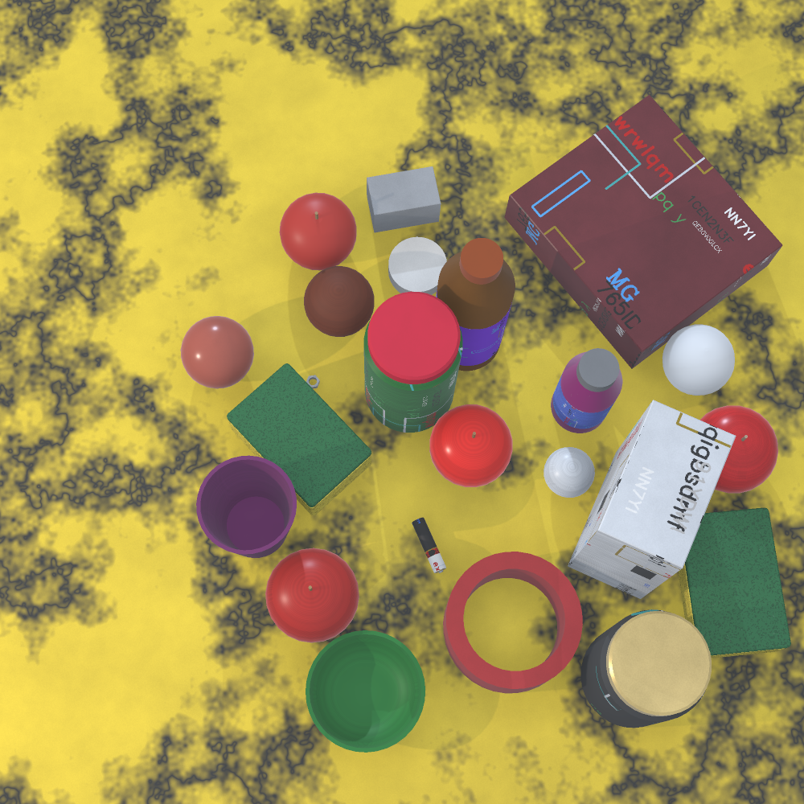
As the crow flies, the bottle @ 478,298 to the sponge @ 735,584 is 299mm.
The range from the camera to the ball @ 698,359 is 1129mm.
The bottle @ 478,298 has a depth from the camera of 1038mm.
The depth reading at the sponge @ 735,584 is 1104mm.
